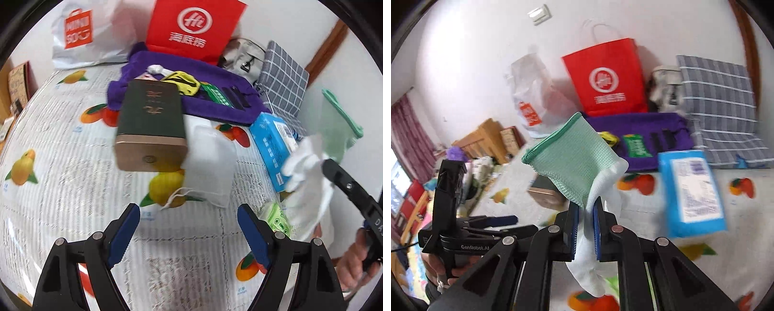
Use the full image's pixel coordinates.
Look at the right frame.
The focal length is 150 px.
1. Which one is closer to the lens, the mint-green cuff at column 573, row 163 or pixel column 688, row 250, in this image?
the mint-green cuff at column 573, row 163
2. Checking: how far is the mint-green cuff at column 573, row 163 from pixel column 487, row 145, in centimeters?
118.5 centimeters
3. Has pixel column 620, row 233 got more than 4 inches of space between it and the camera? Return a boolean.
false
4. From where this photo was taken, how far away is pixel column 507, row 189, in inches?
16.3 inches
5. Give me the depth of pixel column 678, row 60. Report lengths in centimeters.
26.3 centimeters
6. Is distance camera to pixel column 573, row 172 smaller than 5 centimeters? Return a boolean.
false
